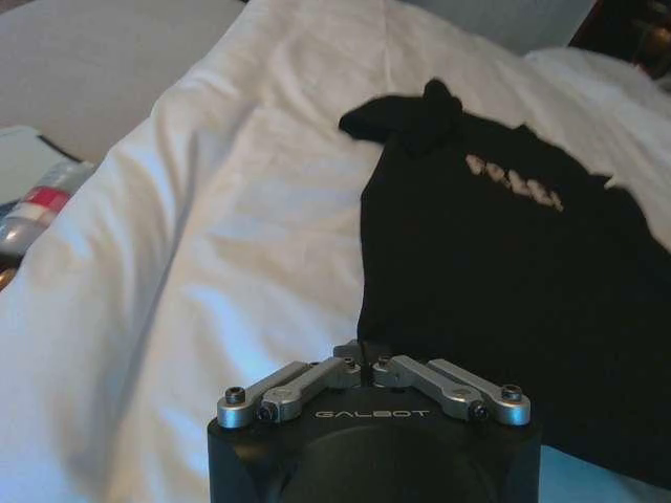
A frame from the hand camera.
- Depth estimate for the surface at 265,274, please. (Unit: cm)
- around 34.6 cm
- What's farther from the viewpoint: the surface at 624,20 or the surface at 59,100?
- the surface at 624,20
- Find the distance between the surface at 139,37 and the surface at 624,20. (Unit: cm)
- around 351.0 cm
- What's the distance to the surface at 139,37 from the camera position? (Unit: cm)
- around 98.7 cm
- From where this photo was taken, how far away is the surface at 609,473? (Unit: cm)
- around 31.3 cm
- From the surface at 59,100, how far is the surface at 265,274? (Unit: cm)
- around 62.1 cm
- What depth does the camera see the surface at 60,346 at? (Unit: cm)
- around 25.1 cm
- What is the distance between the camera and the surface at 194,258? (Unit: cm)
- around 35.1 cm
